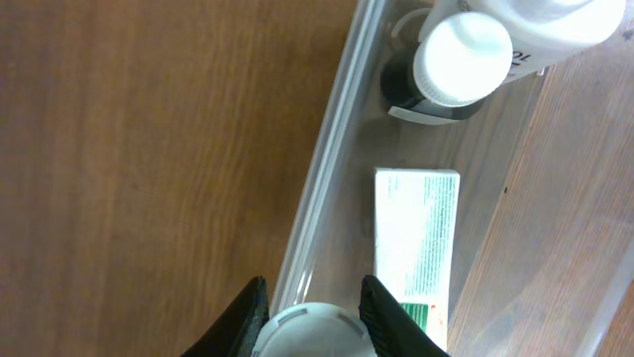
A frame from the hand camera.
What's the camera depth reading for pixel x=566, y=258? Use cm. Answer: 22.3 cm
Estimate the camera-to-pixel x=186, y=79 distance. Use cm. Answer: 24.4 cm
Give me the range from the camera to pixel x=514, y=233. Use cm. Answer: 22.5 cm
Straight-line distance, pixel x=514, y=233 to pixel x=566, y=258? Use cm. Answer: 3.9 cm
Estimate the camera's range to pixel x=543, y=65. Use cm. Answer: 14.4 cm
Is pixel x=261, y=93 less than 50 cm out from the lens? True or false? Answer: true
